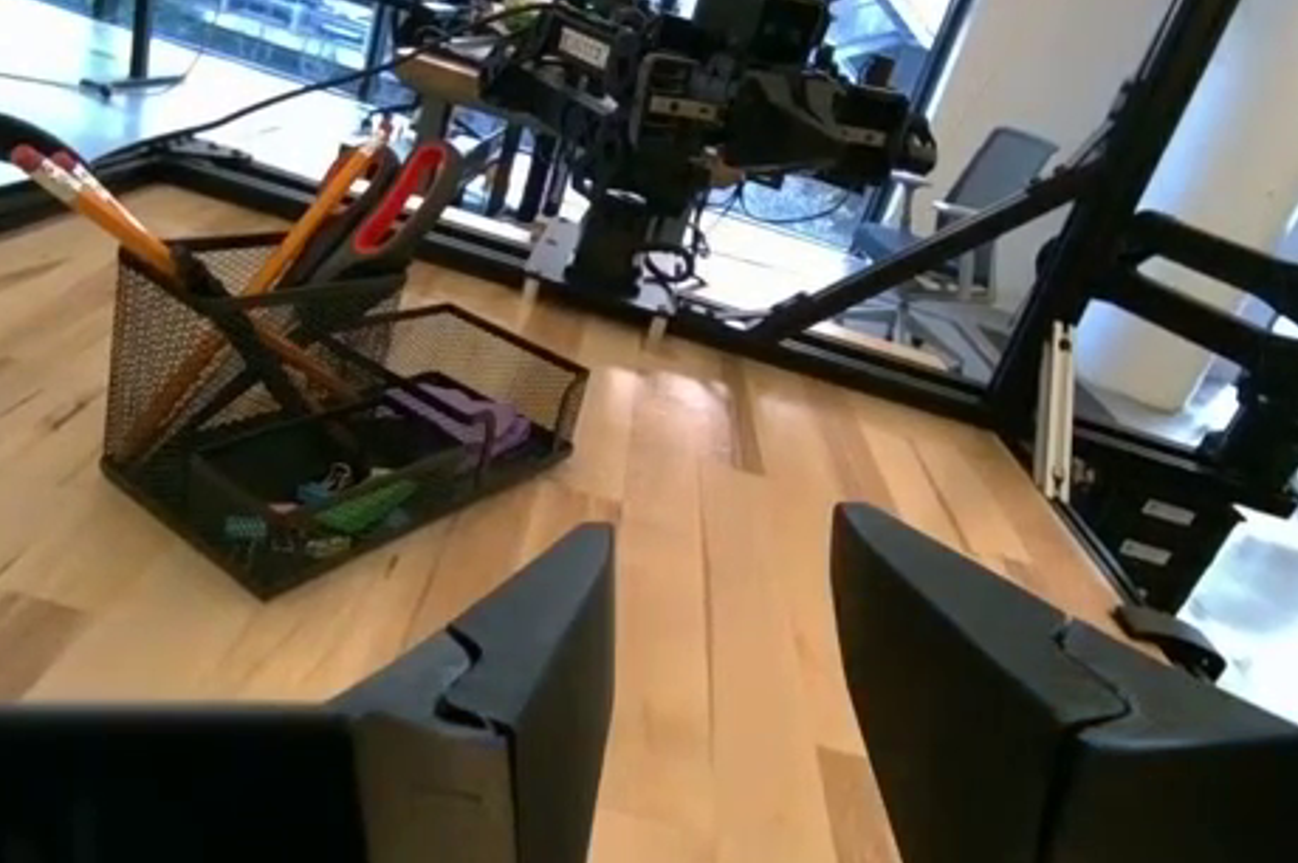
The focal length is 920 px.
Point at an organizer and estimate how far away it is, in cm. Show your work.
Position in the image: (289, 466)
Edge pixels: (110, 361), (492, 491)
Apparent size = √((492 - 110)² + (491 - 361)²) = 404 px
Real size ≈ 17.0 cm
Depth = focal length · real size / apparent size = 920 · 17.0 / 404 = 38.7 cm
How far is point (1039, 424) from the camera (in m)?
0.71
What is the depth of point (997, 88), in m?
3.85
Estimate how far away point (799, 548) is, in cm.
48.3
